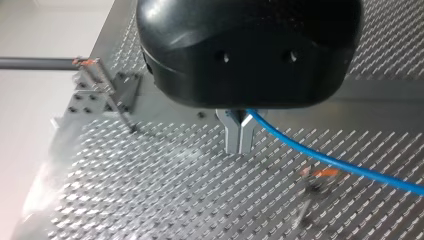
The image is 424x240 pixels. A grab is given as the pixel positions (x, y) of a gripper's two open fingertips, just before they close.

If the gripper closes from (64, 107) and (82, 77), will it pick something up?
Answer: No

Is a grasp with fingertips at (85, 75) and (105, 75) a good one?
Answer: No

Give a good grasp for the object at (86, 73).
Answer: [[90, 90], [102, 58]]

